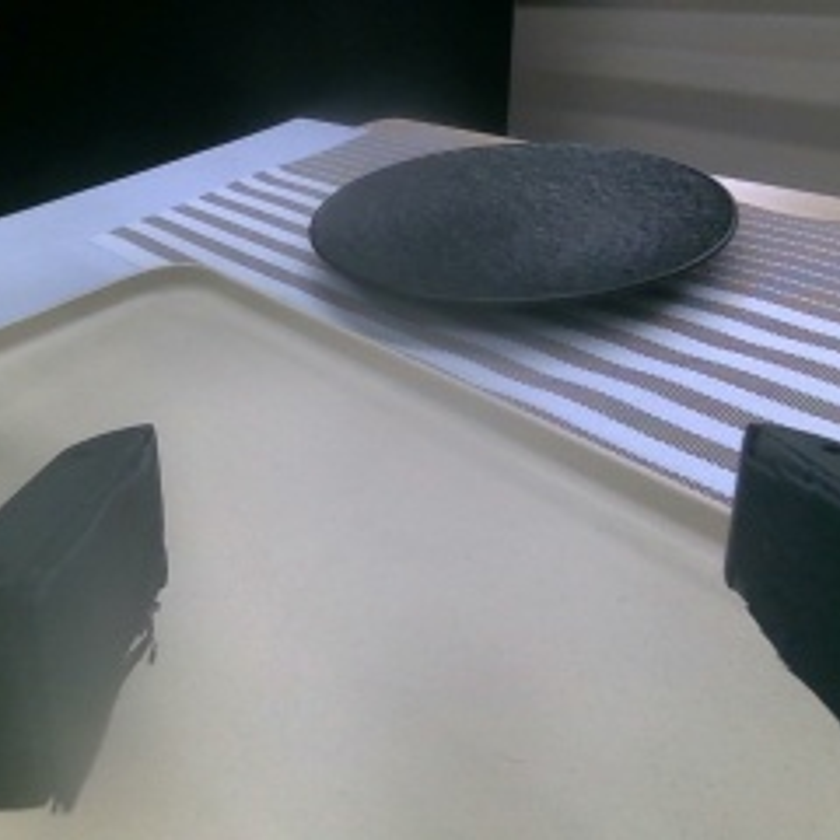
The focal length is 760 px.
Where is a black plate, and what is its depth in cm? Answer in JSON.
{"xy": [519, 222], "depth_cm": 40.4}
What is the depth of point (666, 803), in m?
0.16
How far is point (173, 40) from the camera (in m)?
0.83
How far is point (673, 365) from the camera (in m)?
0.29
